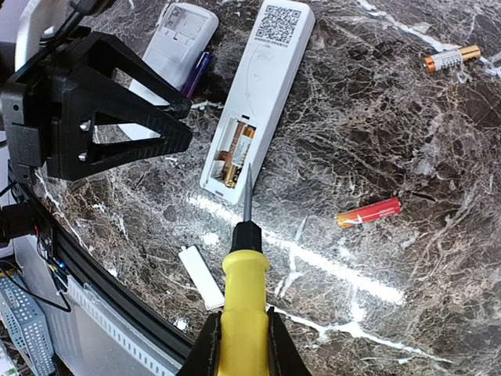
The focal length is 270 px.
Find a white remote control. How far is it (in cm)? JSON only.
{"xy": [280, 33], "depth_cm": 15.4}
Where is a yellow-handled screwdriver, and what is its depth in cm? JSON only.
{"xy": [244, 319], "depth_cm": 8.0}
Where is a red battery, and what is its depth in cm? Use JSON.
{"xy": [374, 211], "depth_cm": 15.6}
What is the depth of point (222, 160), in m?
0.188
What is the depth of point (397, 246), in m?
0.160
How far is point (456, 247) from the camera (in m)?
0.140
